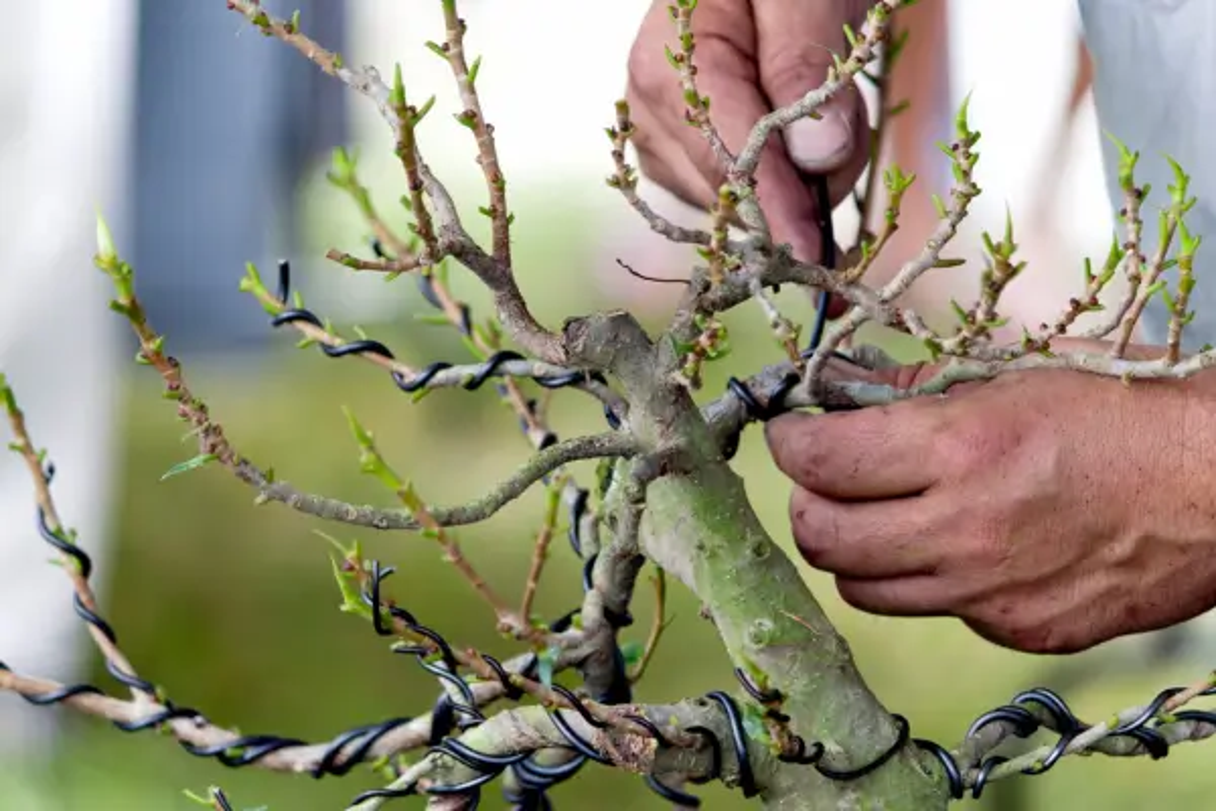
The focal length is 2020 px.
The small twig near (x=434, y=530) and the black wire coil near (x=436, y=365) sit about 16 cm from each other.
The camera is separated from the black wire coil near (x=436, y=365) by 69 cm.
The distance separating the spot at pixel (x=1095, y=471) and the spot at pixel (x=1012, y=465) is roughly 3 cm.
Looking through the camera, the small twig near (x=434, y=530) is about 54 cm away.
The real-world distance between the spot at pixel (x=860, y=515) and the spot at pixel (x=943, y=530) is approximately 3 cm.
